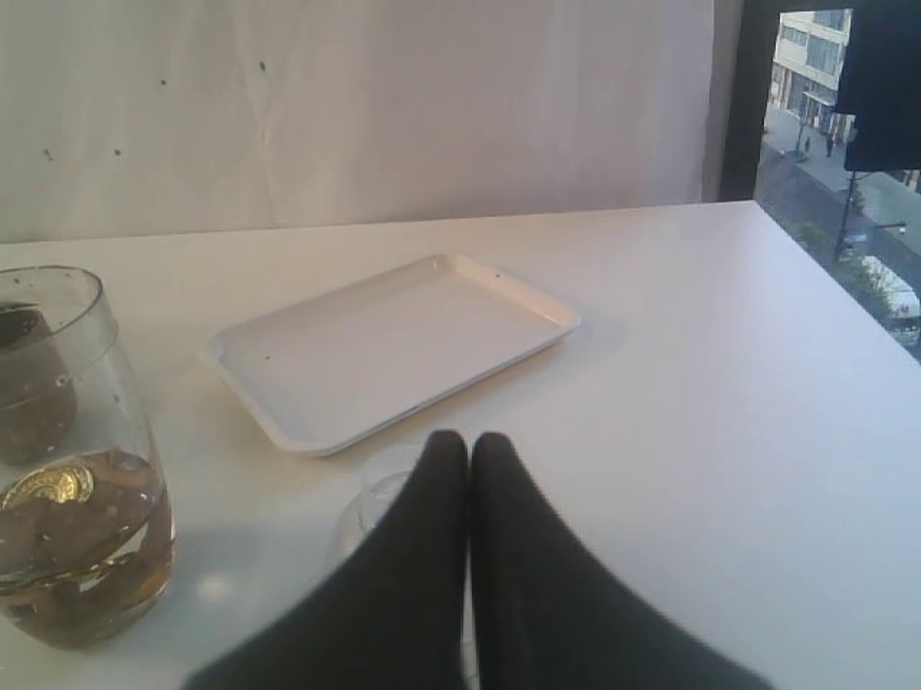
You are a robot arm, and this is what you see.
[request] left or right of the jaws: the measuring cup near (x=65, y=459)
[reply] left
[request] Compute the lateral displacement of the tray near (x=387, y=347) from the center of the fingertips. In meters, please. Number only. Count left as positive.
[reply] +0.049
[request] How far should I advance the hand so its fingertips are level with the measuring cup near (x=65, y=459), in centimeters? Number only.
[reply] 13.6
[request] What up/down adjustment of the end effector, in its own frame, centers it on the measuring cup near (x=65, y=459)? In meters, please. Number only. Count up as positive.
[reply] -0.073
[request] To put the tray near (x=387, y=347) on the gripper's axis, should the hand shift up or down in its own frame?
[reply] down
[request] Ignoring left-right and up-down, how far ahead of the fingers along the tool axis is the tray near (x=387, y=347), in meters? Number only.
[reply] 0.379
